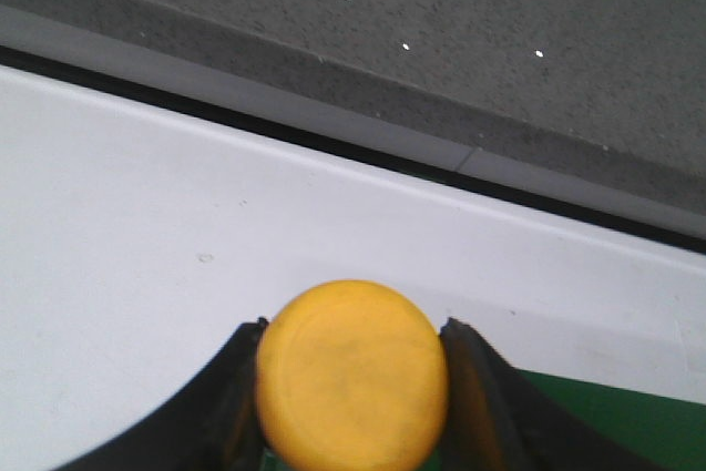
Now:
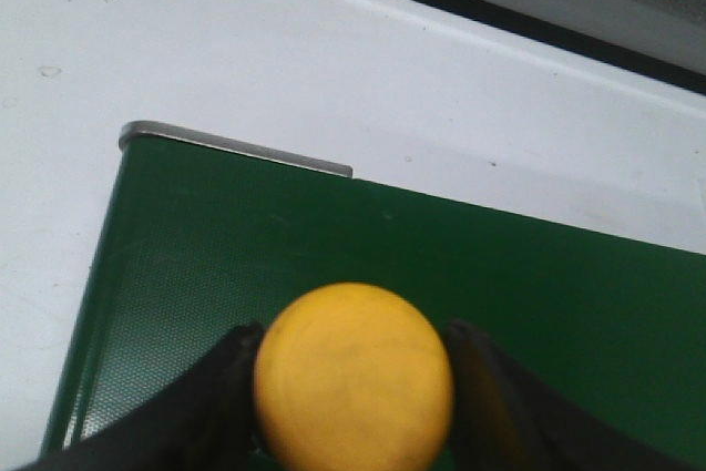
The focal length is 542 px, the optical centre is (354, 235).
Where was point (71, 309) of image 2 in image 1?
hidden
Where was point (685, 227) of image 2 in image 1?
[668, 362]
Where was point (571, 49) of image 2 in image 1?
[571, 216]
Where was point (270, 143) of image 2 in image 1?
hidden
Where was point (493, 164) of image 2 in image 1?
[513, 313]
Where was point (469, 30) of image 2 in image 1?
[492, 206]
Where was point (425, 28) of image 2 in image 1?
[458, 207]
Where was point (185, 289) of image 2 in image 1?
hidden
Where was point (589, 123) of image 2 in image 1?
[587, 277]
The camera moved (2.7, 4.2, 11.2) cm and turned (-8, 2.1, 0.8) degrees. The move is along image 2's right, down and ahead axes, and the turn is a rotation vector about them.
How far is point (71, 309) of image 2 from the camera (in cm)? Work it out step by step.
In image 1: hidden, so can't triangulate
Depth ≈ 22.1 cm
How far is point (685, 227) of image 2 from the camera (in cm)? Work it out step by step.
In image 1: (668, 362)
Lens distortion: small
With the camera's turn undone = (668, 362) rotated by (8, -2.1, -0.8) degrees = (637, 278)
Shift in y = 278 - 227 = 51 px
Pixels from centre = 278 - 235 = 43 px
Depth = (focal length * move down - pixels from centre * move ahead) / shift = (542 * 4.2 - 43 * 11.2) / 51 = (2276.4 - 481.6) / 51 = 1794.8 / 51 = 35.2 cm
